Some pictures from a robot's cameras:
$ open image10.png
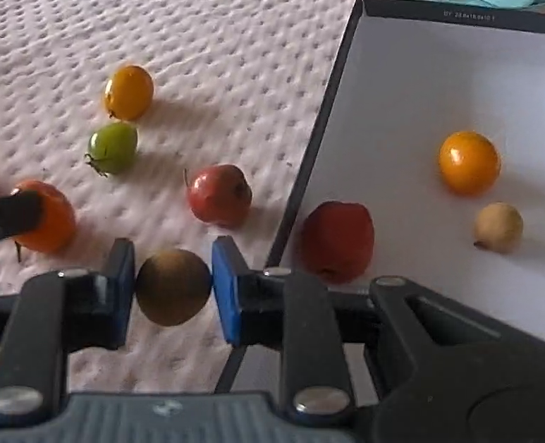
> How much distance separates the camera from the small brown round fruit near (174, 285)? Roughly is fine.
5 inches
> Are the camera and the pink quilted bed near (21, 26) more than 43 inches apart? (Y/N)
N
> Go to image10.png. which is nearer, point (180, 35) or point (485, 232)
point (485, 232)
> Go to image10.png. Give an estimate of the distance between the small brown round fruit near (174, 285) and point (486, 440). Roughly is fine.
3 inches
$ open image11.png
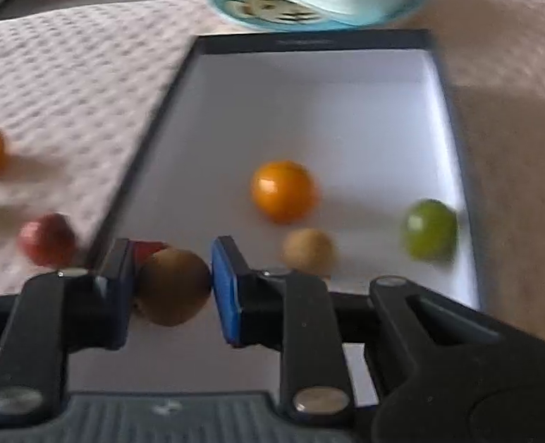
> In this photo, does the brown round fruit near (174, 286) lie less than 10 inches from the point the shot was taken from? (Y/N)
Y
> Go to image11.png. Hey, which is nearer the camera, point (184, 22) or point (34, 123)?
point (34, 123)
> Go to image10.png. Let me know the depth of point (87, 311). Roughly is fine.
4 inches
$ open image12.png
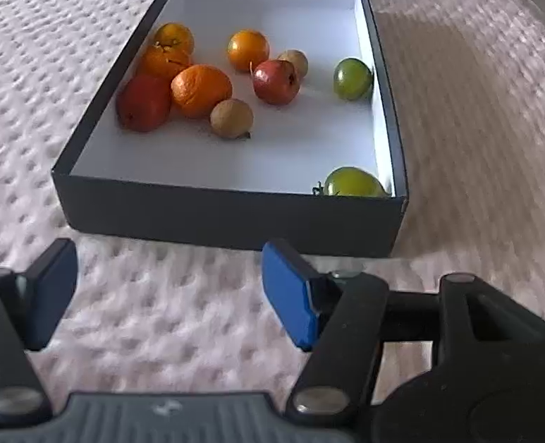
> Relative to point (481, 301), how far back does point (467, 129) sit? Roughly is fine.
10 inches
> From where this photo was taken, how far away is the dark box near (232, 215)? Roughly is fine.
10 inches
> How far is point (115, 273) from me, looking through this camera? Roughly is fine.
10 inches
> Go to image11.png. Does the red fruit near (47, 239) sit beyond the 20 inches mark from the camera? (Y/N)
N
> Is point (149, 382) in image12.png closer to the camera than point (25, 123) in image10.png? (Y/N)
Y
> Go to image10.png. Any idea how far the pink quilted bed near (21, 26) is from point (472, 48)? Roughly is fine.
16 inches
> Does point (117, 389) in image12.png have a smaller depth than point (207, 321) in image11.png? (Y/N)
Y
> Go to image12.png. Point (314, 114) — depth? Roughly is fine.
14 inches
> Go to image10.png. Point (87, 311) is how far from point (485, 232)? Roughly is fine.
8 inches
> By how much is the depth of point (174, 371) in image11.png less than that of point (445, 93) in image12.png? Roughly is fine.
6 inches
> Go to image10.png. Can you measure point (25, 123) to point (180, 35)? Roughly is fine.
6 inches
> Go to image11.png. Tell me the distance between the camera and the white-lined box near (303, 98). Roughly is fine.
14 inches
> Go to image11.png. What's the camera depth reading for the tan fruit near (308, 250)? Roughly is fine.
10 inches
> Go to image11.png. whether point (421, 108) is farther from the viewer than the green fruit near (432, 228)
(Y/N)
Y
